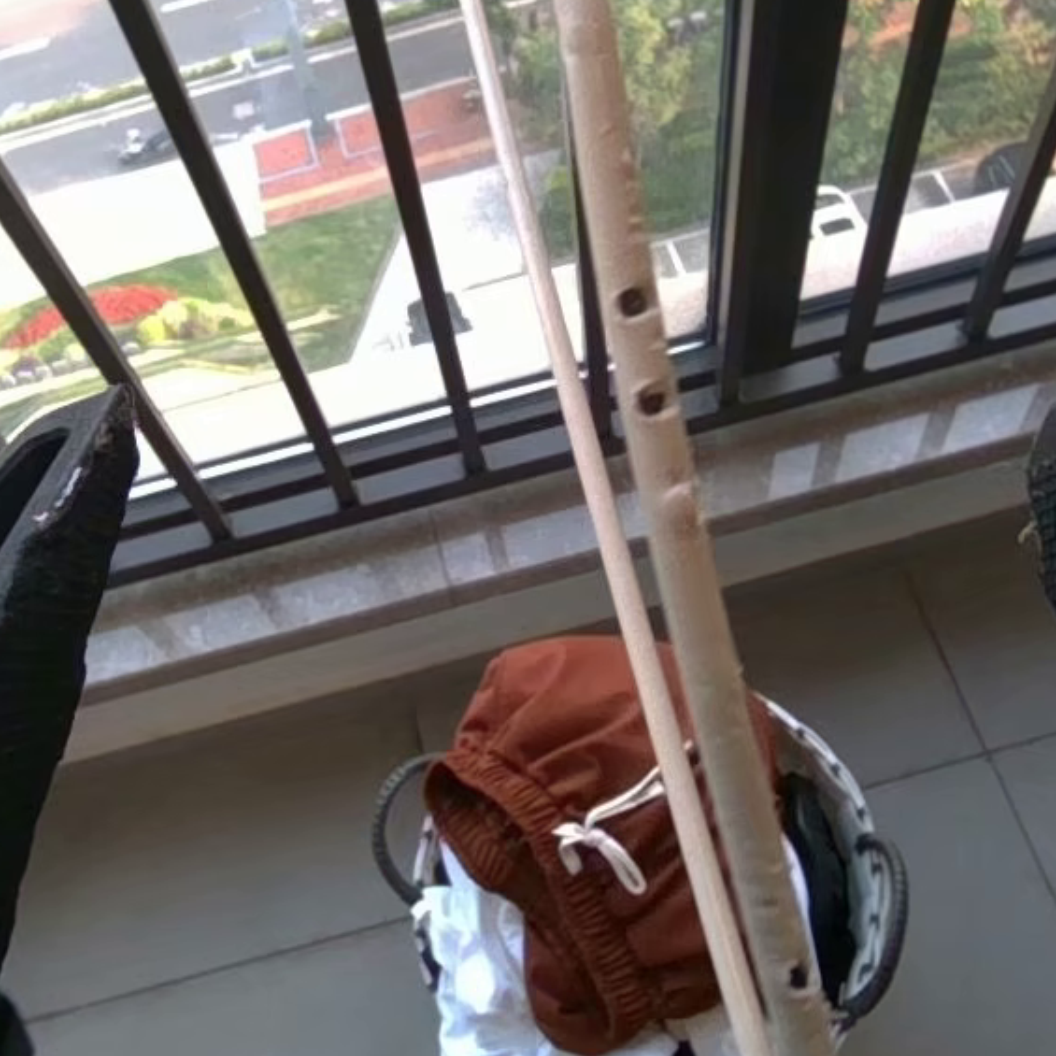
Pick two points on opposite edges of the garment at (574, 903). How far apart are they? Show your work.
True span: about 30.4 cm
Edge pixels: (505, 651), (614, 1048)
Span in pixels = sqrt((614 - 505)^2 + (1048 - 651)^2) = 412 px
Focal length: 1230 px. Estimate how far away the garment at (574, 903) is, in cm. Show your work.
Depth = focal length * true span / span in pixels = 1230 * 30.4 / 412 = 90.8 cm
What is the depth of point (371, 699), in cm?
141.7
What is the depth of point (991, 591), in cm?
141.0
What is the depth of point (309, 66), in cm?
77.0
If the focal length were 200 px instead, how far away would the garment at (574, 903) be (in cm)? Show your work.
Depth = focal length * true span / span in pixels = 200 * 30.4 / 412 = 14.8 cm
